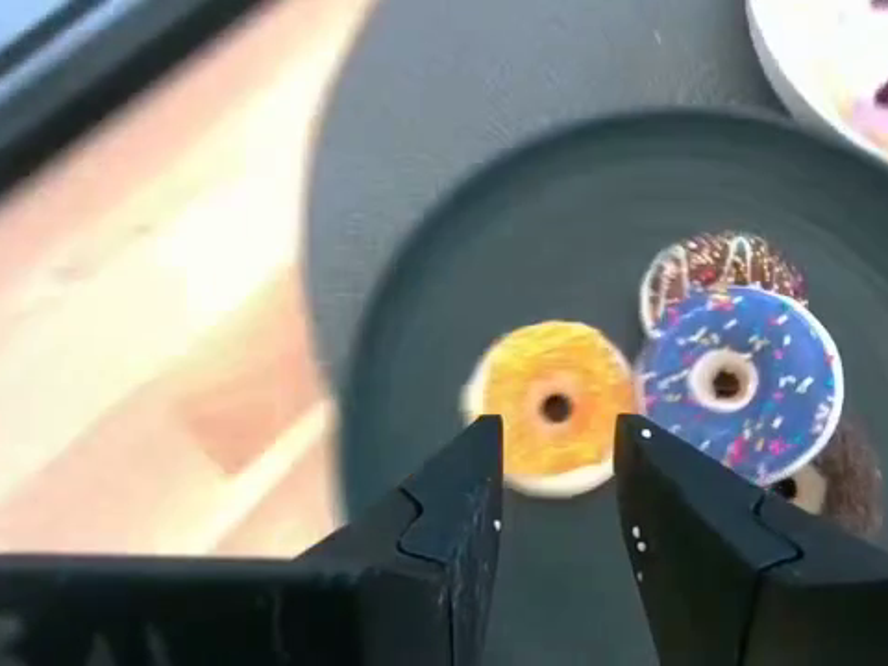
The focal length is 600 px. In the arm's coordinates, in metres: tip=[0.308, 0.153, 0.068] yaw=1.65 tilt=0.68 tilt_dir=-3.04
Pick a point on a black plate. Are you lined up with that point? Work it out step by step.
Black plate: pixel (530, 252)
Where the gripper would land, going straight down: (531, 472)
Offset right in the image ≈ 0.002 m
Offset up in the image ≈ 0.067 m
Image right, in the arm's axes = (cos(yaw), sin(yaw)) = (cos(1.65), sin(1.65)) = (-0.079, 0.997)
Image up, in the arm's axes = (-sin(yaw), cos(yaw)) = (-0.997, -0.079)
Move = offset right × image right + offset up × image up = 0.002 × (-0.079, 0.997) + 0.067 × (-0.997, -0.079) = (-0.067, -0.003) m
New position = tip + move = (0.308, 0.153) + (-0.067, -0.003) = (0.241, 0.150) m
Length of the move = √((-0.067)² + (-0.003)²) = 0.067 m
Lined up (within 0.02 m)? 0.067 ≥ 0.02, so no
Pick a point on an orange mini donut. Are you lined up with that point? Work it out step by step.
Orange mini donut: pixel (550, 380)
Where the gripper would land, going straight down: (531, 472)
Offset right in the image ≈ 0.006 m
Offset up in the image ≈ 0.024 m
Image right, in the arm's axes = (cos(yaw), sin(yaw)) = (cos(1.65), sin(1.65)) = (-0.079, 0.997)
Image up, in the arm's axes = (-sin(yaw), cos(yaw)) = (-0.997, -0.079)
Move = offset right × image right + offset up × image up = 0.006 × (-0.079, 0.997) + 0.024 × (-0.997, -0.079) = (-0.024, 0.004) m
New position = tip + move = (0.308, 0.153) + (-0.024, 0.004) = (0.284, 0.157) m
Length of the move = √((-0.024)² + 0.004²) = 0.024 m
Lined up (within 0.02 m)? 0.024 ≥ 0.02, so no
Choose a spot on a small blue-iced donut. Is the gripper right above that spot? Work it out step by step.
Small blue-iced donut: pixel (739, 363)
Where the gripper would land, going straight down: (531, 472)
Offset right in the image ≈ 0.050 m
Offset up in the image ≈ 0.023 m
Image right, in the arm's axes = (cos(yaw), sin(yaw)) = (cos(1.65), sin(1.65)) = (-0.079, 0.997)
Image up, in the arm's axes = (-sin(yaw), cos(yaw)) = (-0.997, -0.079)
Move = offset right × image right + offset up × image up = 0.050 × (-0.079, 0.997) + 0.023 × (-0.997, -0.079) = (-0.027, 0.048) m
New position = tip + move = (0.308, 0.153) + (-0.027, 0.048) = (0.281, 0.201) m
Length of the move = √((-0.027)² + 0.048²) = 0.055 m
Lined up (within 0.02 m)? 0.055 ≥ 0.02, so no
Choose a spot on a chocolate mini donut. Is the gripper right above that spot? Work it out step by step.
Chocolate mini donut: pixel (727, 258)
Where the gripper would land, going straight down: (531, 472)
Offset right in the image ≈ 0.058 m
Offset up in the image ≈ 0.060 m
Image right, in the arm's axes = (cos(yaw), sin(yaw)) = (cos(1.65), sin(1.65)) = (-0.079, 0.997)
Image up, in the arm's axes = (-sin(yaw), cos(yaw)) = (-0.997, -0.079)
Move = offset right × image right + offset up × image up = 0.058 × (-0.079, 0.997) + 0.060 × (-0.997, -0.079) = (-0.064, 0.053) m
New position = tip + move = (0.308, 0.153) + (-0.064, 0.053) = (0.244, 0.206) m
Length of the move = √((-0.064)² + 0.053²) = 0.083 m
Lined up (within 0.02 m)? 0.083 ≥ 0.02, so no
